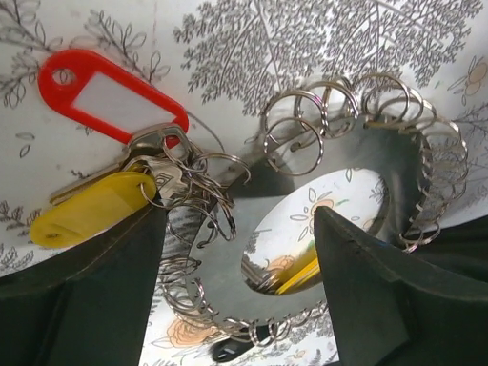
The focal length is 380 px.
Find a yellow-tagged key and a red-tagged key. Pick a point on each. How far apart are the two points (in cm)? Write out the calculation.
Yellow-tagged key: at (113, 197), depth: about 13.2 cm
Red-tagged key: at (84, 87), depth: about 11.1 cm
Offset in the image plane: about 3.5 cm
Depth offset = 13.2 - 11.1 = 2.1 cm
Distance = sqrt(offset in the image plane^2 + depth offset^2) = sqrt(3.5^2 + 2.1^2) = 4.1 cm
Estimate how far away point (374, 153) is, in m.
0.176
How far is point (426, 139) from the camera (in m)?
0.182
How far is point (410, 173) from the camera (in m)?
0.193
